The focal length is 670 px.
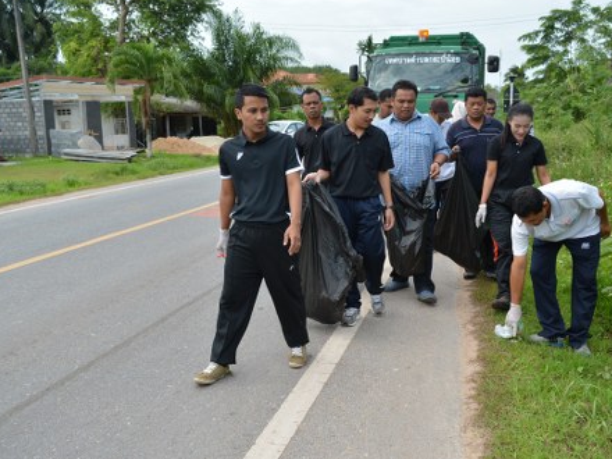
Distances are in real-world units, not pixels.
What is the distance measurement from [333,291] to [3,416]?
2.32m

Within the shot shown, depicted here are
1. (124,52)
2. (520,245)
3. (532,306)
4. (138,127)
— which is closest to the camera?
(520,245)

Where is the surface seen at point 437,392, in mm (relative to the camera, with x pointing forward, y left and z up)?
(4012, -798, -991)

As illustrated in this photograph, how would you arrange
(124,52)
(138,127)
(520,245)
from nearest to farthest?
(520,245) → (124,52) → (138,127)

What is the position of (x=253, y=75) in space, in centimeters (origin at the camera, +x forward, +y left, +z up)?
(3336, 257, 762)

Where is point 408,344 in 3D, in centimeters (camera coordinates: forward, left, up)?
(492, -76, -85)

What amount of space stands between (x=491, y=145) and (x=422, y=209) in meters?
0.80

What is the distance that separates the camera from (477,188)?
6.33 m

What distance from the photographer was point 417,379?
4.24 metres

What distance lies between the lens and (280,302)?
4495 mm

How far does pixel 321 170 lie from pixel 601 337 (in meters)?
2.47

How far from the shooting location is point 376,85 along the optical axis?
40.0 feet

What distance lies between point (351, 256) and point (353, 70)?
326 inches

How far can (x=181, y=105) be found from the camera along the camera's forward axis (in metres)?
37.3

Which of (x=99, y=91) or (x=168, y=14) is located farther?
(x=168, y=14)

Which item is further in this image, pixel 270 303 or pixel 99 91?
pixel 99 91

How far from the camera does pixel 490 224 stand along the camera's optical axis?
18.8 ft

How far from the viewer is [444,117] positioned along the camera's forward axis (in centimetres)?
815

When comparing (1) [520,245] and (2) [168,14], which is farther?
(2) [168,14]

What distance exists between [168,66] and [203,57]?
7.27 metres

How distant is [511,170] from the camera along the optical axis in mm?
5426

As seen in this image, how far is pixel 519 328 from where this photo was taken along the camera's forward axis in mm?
4693

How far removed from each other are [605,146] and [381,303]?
5.26m
